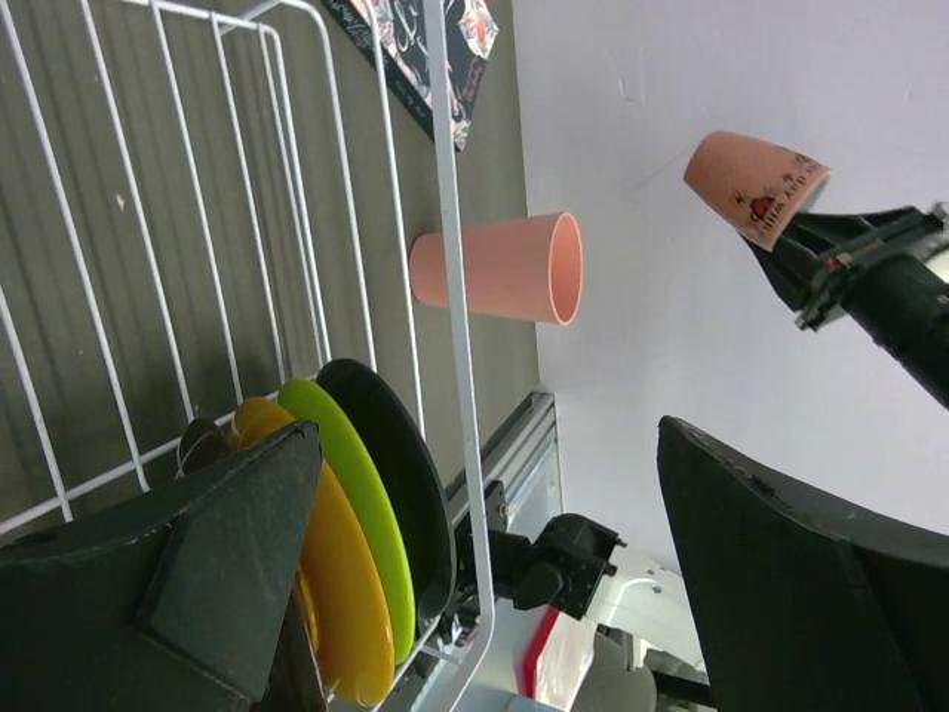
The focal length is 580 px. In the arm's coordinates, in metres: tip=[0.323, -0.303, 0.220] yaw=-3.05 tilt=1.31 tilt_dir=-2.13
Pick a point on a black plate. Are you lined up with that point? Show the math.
Black plate: at (380, 419)
Where the gripper would land if lowered vertically: (43, 405)
Offset right in the image ≈ 0.093 m
Offset up in the image ≈ -0.010 m
Image right, in the arm's axes = (cos(yaw), sin(yaw)) = (cos(-3.05), sin(-3.05)) = (-0.996, -0.091)
Image up, in the arm's axes = (-sin(yaw), cos(yaw)) = (0.091, -0.996)
Move = offset right · image right + offset up · image up = 0.093 · (-0.996, -0.091) + (-0.010) · (0.091, -0.996) = (-0.094, 0.001) m
Target = tip + move = (0.323, -0.303) + (-0.094, 0.001) = (0.229, -0.302) m
Distance to move = √((-0.094)² + 0.001²) = 0.094 m
Lined up (within 0.02 m)? 0.094 ≥ 0.02, so no
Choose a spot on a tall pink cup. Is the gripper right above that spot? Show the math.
Tall pink cup: at (522, 263)
Where the gripper would land if lowered vertically: (43, 405)
Offset right in the image ≈ 0.263 m
Offset up in the image ≈ 0.089 m
Image right, in the arm's axes = (cos(yaw), sin(yaw)) = (cos(-3.05), sin(-3.05)) = (-0.996, -0.091)
Image up, in the arm's axes = (-sin(yaw), cos(yaw)) = (0.091, -0.996)
Move = offset right · image right + offset up · image up = 0.263 · (-0.996, -0.091) + 0.089 · (0.091, -0.996) = (-0.254, -0.113) m
Target = tip + move = (0.323, -0.303) + (-0.254, -0.113) = (0.069, -0.416) m
Distance to move = √((-0.254)² + (-0.113)²) = 0.278 m
Lined up (within 0.02 m)? 0.278 ≥ 0.02, so no
